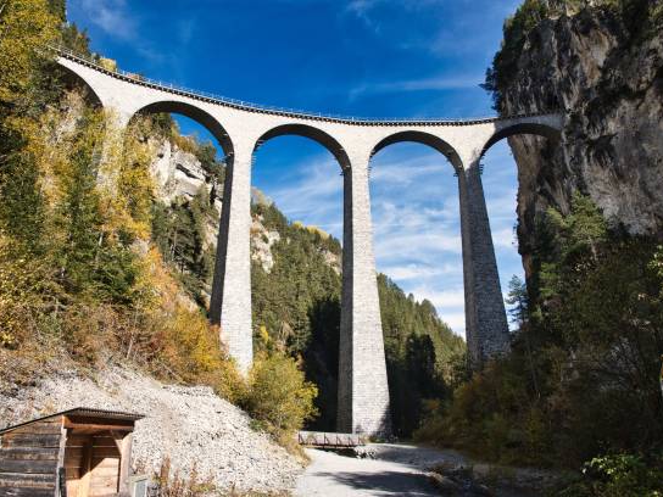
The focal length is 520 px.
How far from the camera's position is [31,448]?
5.94 meters

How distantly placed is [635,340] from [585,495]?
113 inches

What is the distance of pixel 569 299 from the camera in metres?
11.9

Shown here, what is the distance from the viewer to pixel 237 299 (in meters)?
21.9

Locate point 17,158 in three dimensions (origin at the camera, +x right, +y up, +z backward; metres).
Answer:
(-7.85, 2.24, -12.91)

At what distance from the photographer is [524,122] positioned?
28.8 m

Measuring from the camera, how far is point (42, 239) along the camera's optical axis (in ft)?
41.0

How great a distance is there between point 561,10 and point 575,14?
11.0ft

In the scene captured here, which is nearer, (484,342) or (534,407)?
(534,407)

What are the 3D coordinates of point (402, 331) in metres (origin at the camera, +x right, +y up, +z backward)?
(7.26, -8.51, -52.82)

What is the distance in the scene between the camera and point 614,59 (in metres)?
23.7

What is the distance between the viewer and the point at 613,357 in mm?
10003

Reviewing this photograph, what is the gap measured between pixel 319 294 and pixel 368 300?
27926mm

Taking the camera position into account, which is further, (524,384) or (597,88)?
(597,88)

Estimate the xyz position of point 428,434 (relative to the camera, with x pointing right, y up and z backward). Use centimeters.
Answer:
(445, -855, -2382)

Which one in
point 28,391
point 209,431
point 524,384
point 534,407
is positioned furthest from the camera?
point 524,384

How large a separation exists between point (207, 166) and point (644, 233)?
3501cm

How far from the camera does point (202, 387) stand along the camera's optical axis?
15021mm

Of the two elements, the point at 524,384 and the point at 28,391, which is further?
the point at 524,384

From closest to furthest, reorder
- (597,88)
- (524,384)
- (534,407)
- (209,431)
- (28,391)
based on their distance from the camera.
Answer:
1. (28,391)
2. (209,431)
3. (534,407)
4. (524,384)
5. (597,88)

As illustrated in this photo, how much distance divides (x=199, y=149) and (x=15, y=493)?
4272 centimetres

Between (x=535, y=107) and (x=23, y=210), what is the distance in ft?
90.1

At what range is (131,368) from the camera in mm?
13794
